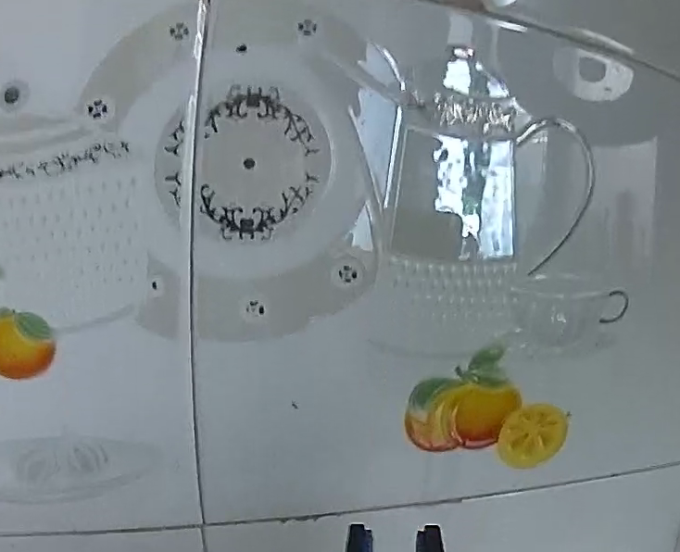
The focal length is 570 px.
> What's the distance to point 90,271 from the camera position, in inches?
Approximately 8.8 in.
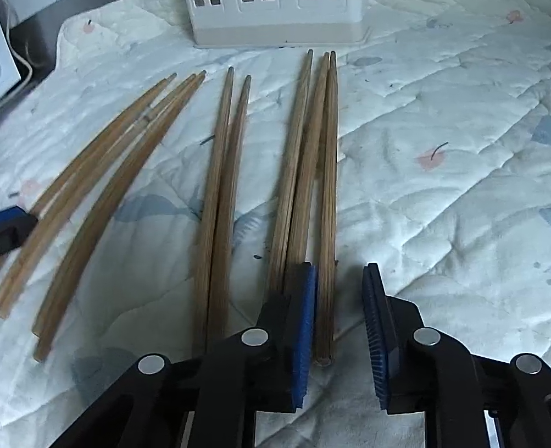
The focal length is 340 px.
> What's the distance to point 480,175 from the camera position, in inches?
Approximately 5.7 in.
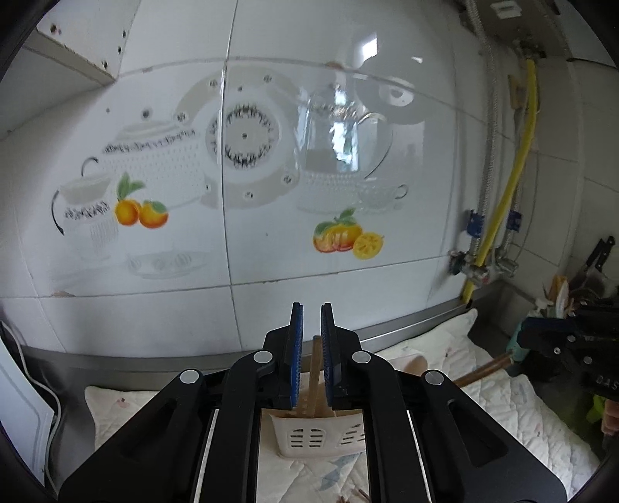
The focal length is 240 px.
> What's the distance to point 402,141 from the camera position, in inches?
Approximately 10.5 in.
